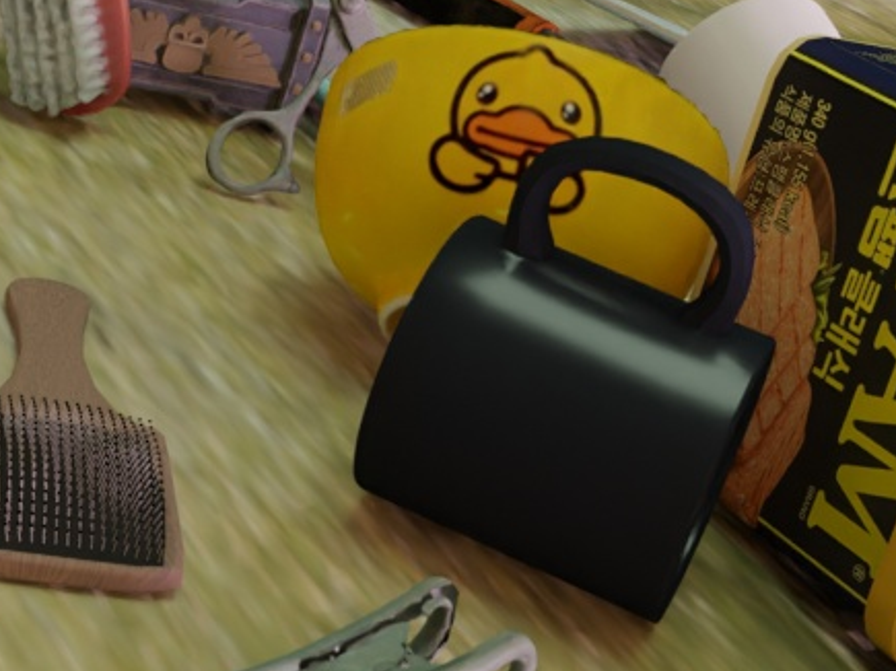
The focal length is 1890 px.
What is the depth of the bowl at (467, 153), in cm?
52.6
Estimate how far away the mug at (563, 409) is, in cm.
43.9
